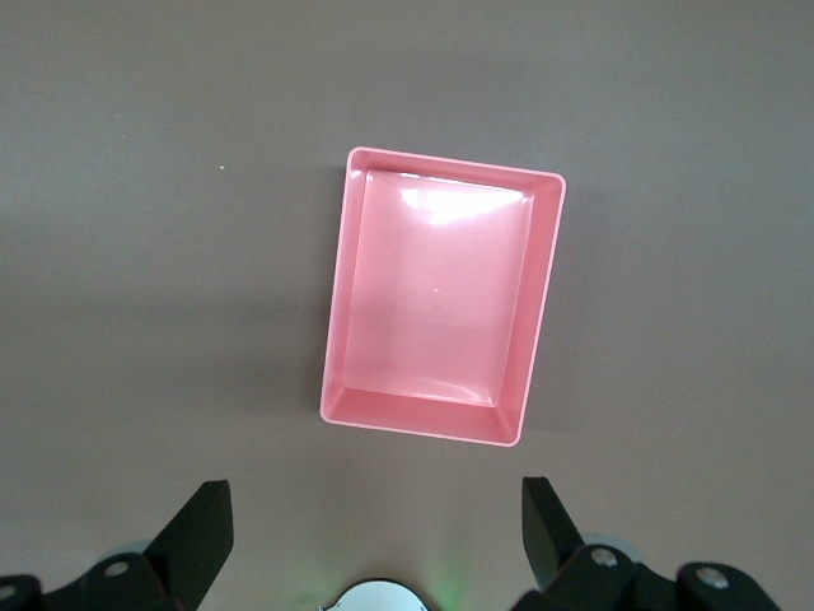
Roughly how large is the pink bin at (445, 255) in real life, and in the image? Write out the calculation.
True size ≈ 32.5 cm
Edges: (422, 434), (458, 161)
Size in pixels = √((458 - 422)² + (434 - 161)²) = 275 px
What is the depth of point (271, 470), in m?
0.707
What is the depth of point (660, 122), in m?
0.616
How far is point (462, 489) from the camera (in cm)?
70.6
